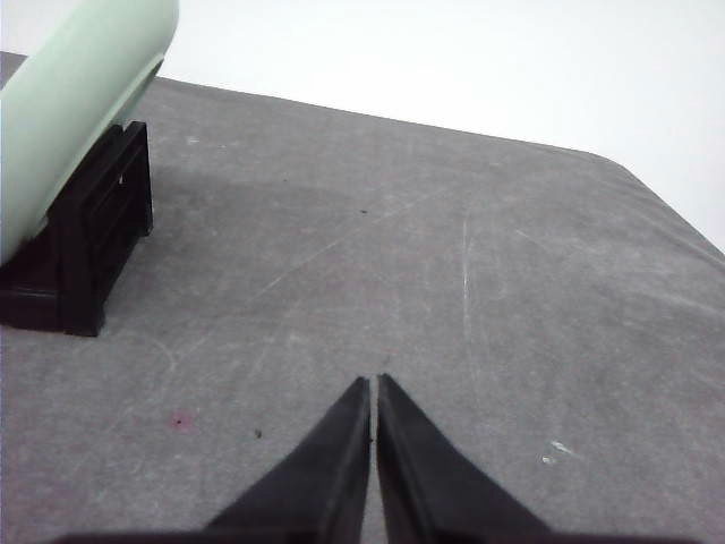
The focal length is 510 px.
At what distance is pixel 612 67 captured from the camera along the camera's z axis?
66.8 cm

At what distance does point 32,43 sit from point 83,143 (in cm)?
54.9

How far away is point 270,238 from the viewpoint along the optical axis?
0.389 m

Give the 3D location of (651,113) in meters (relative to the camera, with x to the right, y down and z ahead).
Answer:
(0.379, -0.213, 0.699)

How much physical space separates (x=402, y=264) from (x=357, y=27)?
0.386 meters

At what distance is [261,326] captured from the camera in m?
0.304

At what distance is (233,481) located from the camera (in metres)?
0.219

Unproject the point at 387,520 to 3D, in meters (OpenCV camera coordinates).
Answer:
(0.003, 0.044, 0.092)

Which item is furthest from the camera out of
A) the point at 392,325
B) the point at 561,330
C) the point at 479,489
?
the point at 561,330

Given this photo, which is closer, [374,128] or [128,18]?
[128,18]

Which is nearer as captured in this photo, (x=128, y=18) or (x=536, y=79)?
(x=128, y=18)

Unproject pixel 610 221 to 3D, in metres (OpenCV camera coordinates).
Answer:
(0.251, -0.052, 0.543)

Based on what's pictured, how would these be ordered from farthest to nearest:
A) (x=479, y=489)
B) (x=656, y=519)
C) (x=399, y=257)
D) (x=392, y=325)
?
(x=399, y=257) > (x=392, y=325) > (x=656, y=519) > (x=479, y=489)

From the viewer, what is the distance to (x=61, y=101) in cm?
19.2

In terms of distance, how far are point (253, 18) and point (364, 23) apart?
0.443 ft

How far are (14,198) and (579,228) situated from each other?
18.39 inches

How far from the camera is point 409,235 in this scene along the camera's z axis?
0.435 meters

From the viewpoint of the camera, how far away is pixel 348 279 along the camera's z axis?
0.363 metres

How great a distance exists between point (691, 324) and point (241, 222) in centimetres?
35.9

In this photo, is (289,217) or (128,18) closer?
(128,18)

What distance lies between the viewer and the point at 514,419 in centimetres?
28.0

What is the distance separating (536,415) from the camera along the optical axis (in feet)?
0.940

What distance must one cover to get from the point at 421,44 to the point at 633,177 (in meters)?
0.337
